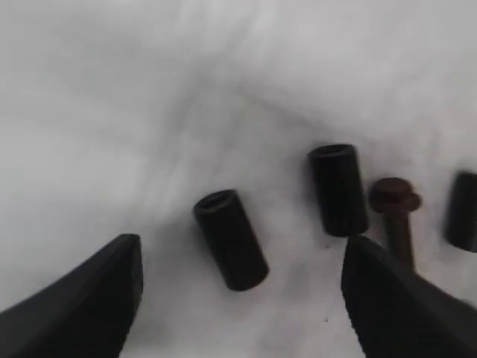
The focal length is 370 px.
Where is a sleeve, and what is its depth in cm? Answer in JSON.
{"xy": [229, 239], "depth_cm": 12.9}
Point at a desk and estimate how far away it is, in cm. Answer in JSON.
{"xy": [112, 89], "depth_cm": 12.7}
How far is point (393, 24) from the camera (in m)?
0.152
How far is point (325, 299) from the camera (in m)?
0.163
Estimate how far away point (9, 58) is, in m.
0.118
